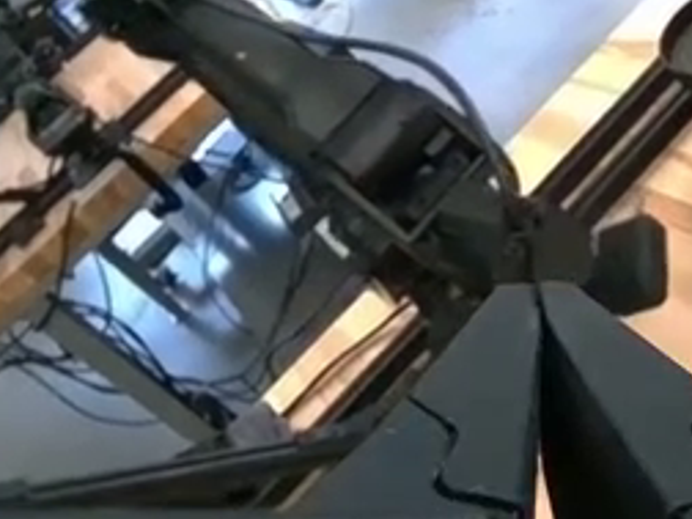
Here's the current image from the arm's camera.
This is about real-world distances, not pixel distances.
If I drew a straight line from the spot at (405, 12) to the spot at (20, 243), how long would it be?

2.39 m

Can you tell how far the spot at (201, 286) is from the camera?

2.84 m

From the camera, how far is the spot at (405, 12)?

3.68 m

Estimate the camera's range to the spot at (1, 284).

1.62 m

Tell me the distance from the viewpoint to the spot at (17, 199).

1.77 m

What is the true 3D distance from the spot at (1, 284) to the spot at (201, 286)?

1.23 m

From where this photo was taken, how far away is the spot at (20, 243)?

1.68 m

